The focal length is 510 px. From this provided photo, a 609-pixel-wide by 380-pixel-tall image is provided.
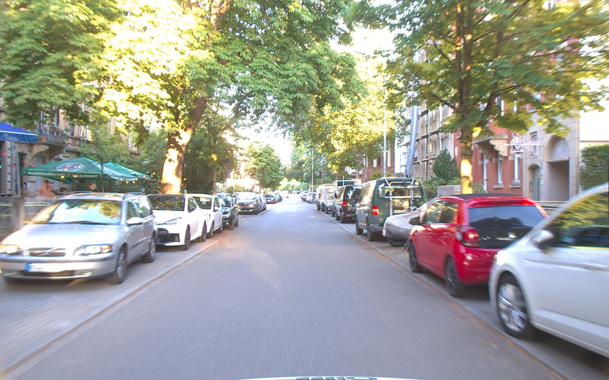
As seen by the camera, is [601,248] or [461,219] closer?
[601,248]

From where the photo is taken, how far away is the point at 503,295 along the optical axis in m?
5.76

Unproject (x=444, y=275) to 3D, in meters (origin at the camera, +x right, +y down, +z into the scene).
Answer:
(2.14, 1.34, 8.09)

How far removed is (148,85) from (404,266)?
9282 mm

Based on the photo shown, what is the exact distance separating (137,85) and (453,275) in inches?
394

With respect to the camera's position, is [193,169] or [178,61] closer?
[178,61]

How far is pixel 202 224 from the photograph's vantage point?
634 inches

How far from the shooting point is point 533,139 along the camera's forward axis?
25.8m

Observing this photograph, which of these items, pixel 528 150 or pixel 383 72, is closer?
pixel 383 72

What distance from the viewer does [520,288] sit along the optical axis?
548 cm

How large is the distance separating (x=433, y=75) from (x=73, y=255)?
1097 centimetres

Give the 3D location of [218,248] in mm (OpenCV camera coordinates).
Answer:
(-2566, 1651, 14478)

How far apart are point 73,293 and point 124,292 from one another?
0.73m

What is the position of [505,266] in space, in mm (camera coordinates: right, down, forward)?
(2160, 836, 5643)

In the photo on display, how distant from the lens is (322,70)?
19094 mm

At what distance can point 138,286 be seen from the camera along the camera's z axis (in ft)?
27.2

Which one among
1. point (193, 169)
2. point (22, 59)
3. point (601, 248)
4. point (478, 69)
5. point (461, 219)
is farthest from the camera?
point (193, 169)

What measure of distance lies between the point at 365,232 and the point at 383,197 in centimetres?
446

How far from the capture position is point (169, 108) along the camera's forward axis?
1920 centimetres

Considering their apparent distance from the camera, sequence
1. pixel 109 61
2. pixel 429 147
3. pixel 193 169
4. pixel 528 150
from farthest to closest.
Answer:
pixel 429 147
pixel 193 169
pixel 528 150
pixel 109 61

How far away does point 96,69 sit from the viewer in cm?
1388

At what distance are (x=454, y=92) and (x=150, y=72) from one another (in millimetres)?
9408

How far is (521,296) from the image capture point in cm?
539
